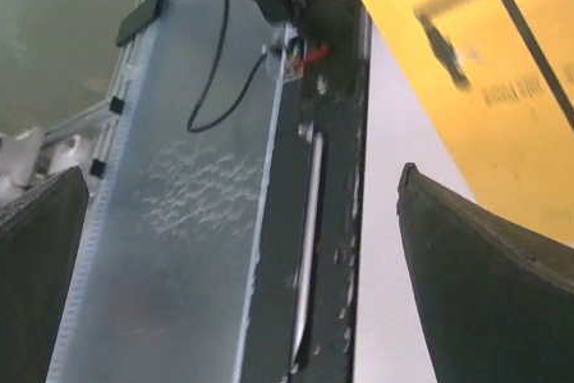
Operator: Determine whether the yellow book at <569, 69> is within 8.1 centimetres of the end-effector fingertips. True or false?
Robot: false
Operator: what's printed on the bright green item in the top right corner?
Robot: it's yellow, not green, and its dark print is too blurry to read
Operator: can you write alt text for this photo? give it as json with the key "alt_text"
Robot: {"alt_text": "blurry view between two dark gripper fingers of a translucent panel, a black strip with a silver rod, and a yellow printed item over a white surface"}
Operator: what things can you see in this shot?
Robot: a cloudy see-through panel, a dark strip with a shiny thin rod on it, a looped cable, a printed flat item, a pale surface and two dark gripper fingers.
